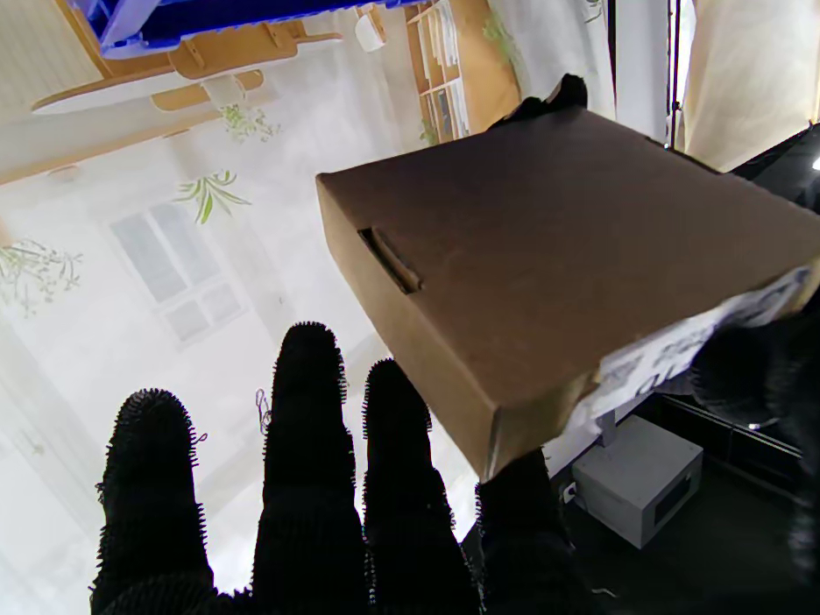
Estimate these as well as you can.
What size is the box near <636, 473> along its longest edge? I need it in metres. 0.55
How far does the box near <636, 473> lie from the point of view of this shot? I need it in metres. 2.18
